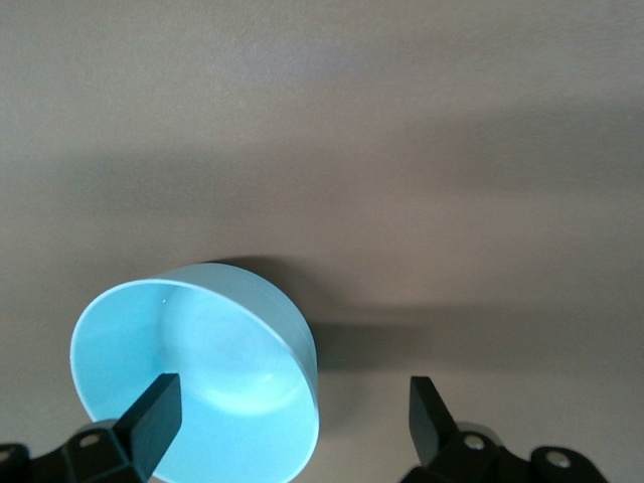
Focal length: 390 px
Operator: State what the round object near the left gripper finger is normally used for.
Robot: It is normally used for holding drinks, food or other contents.
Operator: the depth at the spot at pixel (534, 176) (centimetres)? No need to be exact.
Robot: Roughly 16 centimeters
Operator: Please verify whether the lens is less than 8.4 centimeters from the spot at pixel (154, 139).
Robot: No
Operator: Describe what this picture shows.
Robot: A light blue cup-like container sits on a plain greyish surface, with two black gripper fingers at the bottom of the view, the left one overlapping its opening.
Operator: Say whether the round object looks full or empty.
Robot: It looks empty.
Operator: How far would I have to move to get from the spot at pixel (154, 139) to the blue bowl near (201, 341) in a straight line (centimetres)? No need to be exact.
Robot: Roughly 11 centimeters
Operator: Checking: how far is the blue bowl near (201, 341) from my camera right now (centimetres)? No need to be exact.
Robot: Roughly 22 centimeters
